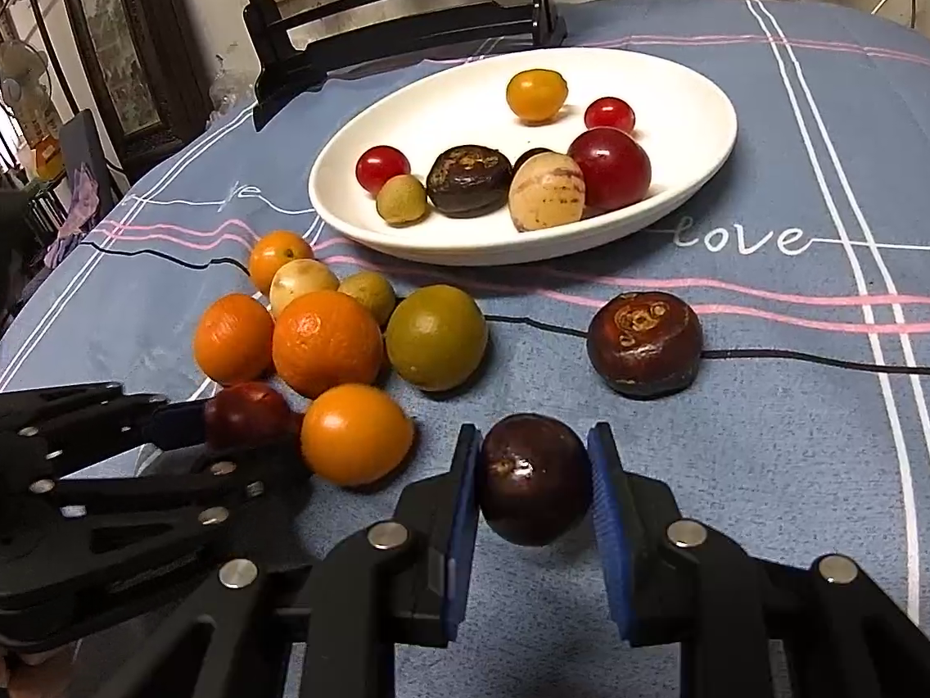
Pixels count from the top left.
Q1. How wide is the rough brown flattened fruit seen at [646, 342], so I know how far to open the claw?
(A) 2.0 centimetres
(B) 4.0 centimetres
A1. (B) 4.0 centimetres

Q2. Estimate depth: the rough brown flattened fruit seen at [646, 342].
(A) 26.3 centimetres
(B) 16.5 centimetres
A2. (B) 16.5 centimetres

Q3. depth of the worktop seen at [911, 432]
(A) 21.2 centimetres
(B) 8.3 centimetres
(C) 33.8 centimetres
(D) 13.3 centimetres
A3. (D) 13.3 centimetres

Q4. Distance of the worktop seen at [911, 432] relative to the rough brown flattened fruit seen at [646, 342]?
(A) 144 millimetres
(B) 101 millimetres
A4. (B) 101 millimetres

